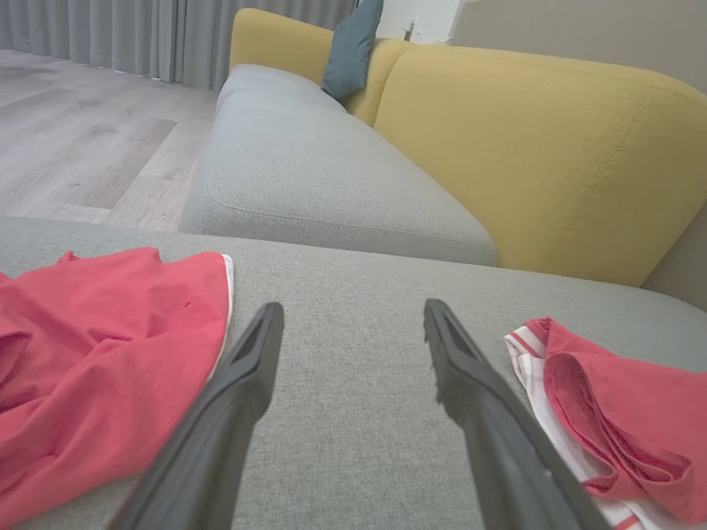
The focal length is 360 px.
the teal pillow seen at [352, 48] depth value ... 167 cm
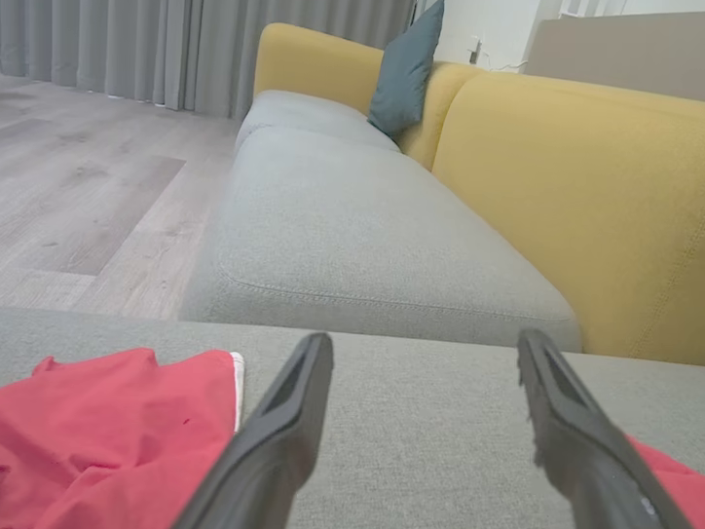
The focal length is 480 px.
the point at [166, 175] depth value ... 203 cm
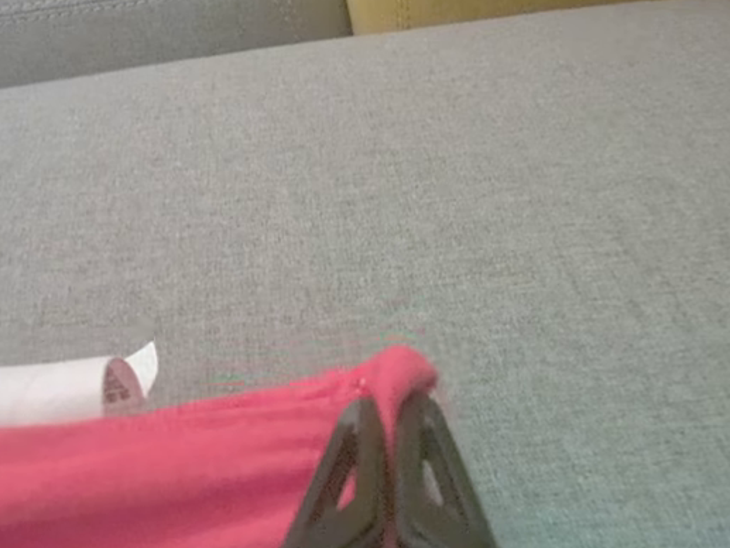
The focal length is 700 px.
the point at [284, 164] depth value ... 25 cm
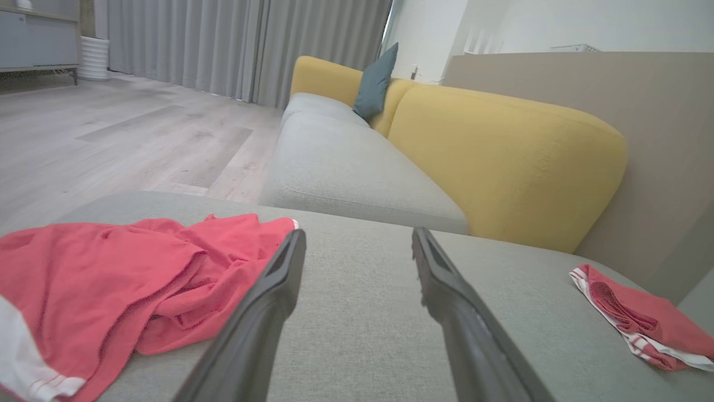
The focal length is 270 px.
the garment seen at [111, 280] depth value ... 20 cm
